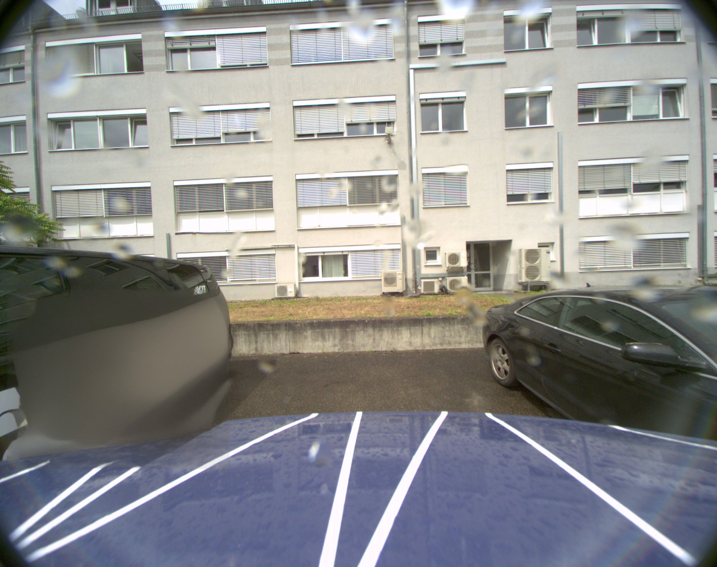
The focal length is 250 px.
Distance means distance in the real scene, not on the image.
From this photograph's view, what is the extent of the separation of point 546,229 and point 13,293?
13.3m

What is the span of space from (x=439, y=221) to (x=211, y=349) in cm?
918

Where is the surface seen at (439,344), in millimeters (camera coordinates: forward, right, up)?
(4994, 1569, -1145)

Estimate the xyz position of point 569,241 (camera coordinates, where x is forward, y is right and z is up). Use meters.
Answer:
(10.17, 8.48, 1.82)

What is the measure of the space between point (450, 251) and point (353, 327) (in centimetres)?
680

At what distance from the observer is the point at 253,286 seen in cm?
1059

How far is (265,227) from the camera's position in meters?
10.7

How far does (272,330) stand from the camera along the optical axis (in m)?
5.18

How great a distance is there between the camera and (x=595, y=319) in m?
2.24

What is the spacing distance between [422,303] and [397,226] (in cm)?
345

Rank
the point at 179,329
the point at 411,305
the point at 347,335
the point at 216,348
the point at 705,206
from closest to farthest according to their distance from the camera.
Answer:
the point at 179,329, the point at 216,348, the point at 347,335, the point at 411,305, the point at 705,206

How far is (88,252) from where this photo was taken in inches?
423

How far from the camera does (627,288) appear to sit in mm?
10160

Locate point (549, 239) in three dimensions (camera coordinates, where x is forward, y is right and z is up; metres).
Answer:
(10.16, 7.66, 1.87)

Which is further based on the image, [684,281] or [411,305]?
[684,281]

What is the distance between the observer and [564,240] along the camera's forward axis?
395 inches

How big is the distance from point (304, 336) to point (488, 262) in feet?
34.9

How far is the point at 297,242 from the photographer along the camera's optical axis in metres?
10.5

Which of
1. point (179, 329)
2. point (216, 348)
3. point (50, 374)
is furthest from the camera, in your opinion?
point (216, 348)

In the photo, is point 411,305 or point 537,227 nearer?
point 411,305

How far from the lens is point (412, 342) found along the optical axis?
16.5ft

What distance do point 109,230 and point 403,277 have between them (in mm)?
12745

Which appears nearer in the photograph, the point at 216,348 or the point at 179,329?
the point at 179,329
